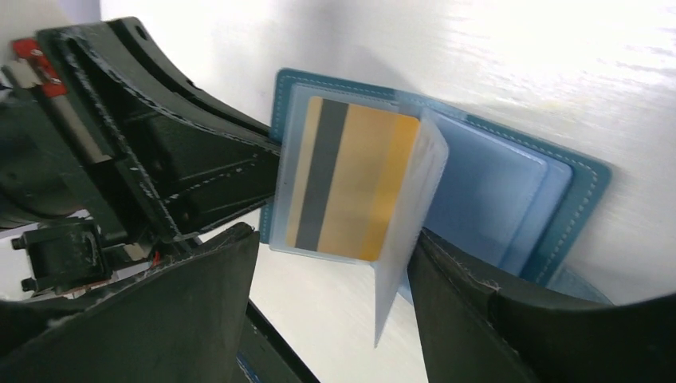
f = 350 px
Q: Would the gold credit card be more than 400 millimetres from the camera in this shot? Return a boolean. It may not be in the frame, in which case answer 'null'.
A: False
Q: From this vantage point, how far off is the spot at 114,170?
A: ~157 millimetres.
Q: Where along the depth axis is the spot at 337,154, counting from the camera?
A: ~147 millimetres.
